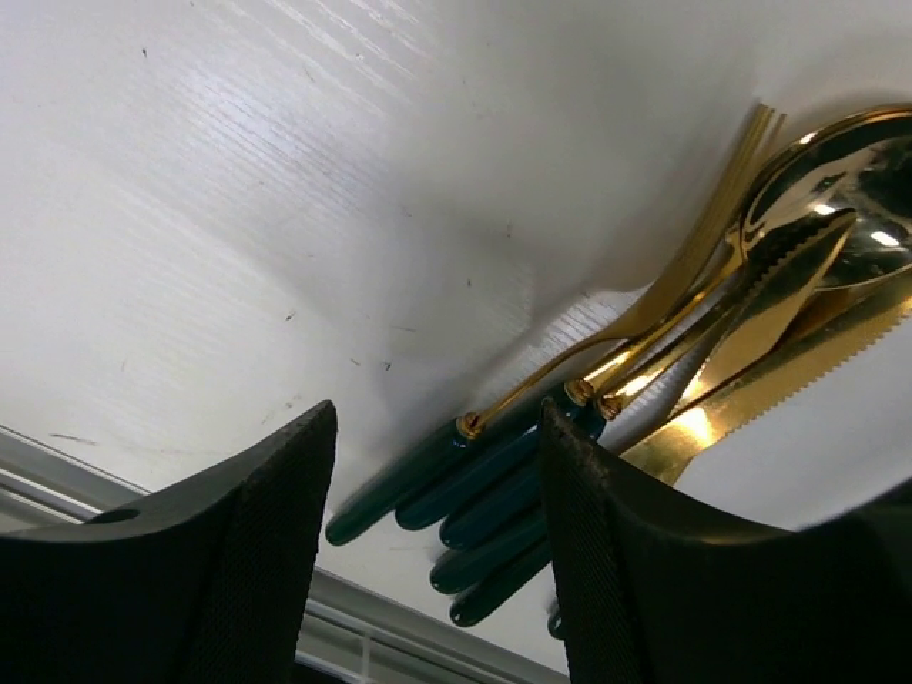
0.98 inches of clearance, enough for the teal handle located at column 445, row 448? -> yes
